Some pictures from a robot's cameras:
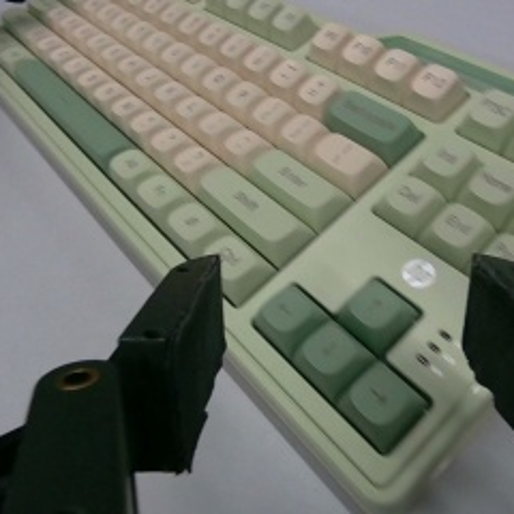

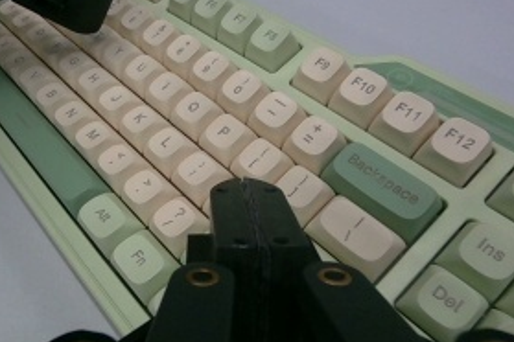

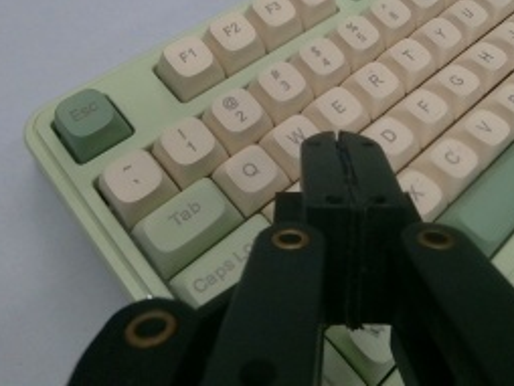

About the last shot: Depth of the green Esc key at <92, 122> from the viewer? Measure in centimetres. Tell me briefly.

Depth: 13.3 cm.

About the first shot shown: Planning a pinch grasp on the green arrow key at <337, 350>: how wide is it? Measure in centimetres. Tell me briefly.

Maybe 1.7 cm.

